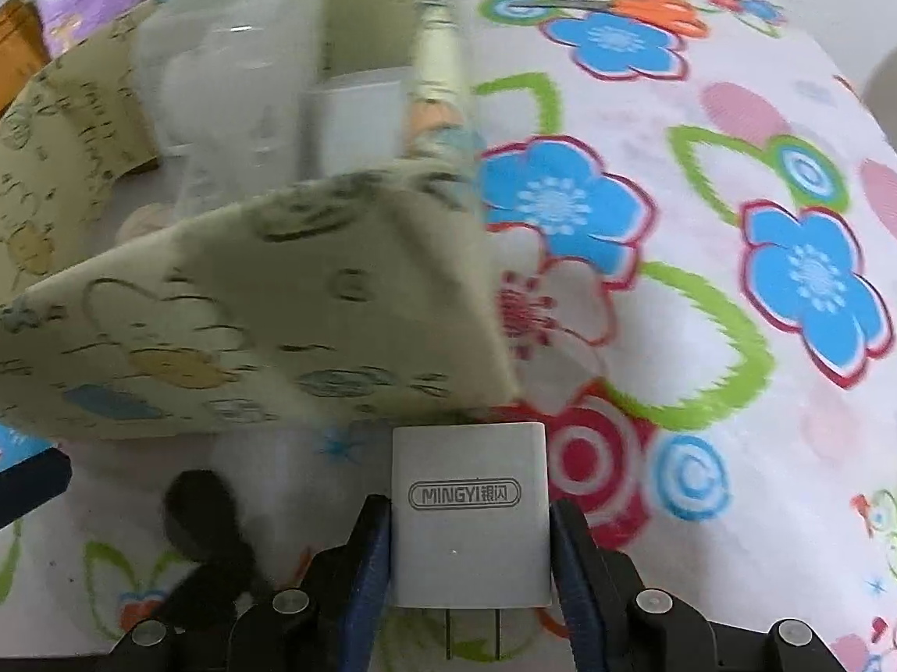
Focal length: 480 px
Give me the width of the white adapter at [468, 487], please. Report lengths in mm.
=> about 37 millimeters
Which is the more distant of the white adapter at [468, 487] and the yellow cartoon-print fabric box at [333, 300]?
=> the white adapter
